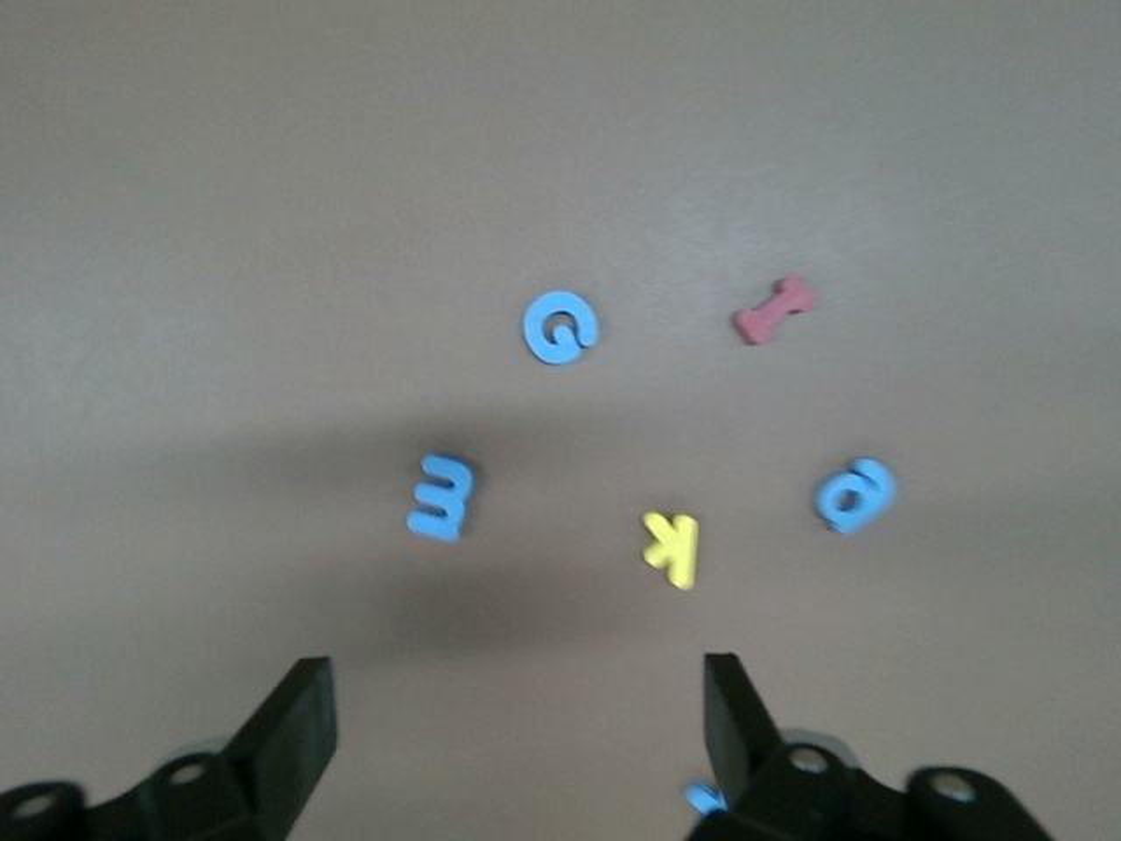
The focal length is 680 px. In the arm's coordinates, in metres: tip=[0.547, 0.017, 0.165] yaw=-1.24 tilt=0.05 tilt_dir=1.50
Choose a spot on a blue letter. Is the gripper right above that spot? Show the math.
Blue letter: pixel (557, 349)
Spot straight below the gripper: (555, 515)
Offset right in the image ≈ 0.003 m
Offset up in the image ≈ 0.079 m
Image right, in the arm's axes = (cos(yaw), sin(yaw)) = (cos(-1.24), sin(-1.24)) = (0.325, -0.946)
Image up, in the arm's axes = (-sin(yaw), cos(yaw)) = (0.946, 0.325)
Move = offset right × image right + offset up × image up = 0.003 × (0.325, -0.946) + 0.079 × (0.946, 0.325) = (0.076, 0.023) m
New position = tip + move = (0.547, 0.017) + (0.076, 0.023) = (0.623, 0.040) m
Length of the move = √(0.076² + 0.023²) = 0.079 m
Lined up (within 0.02 m)? 0.079 ≥ 0.02, so no
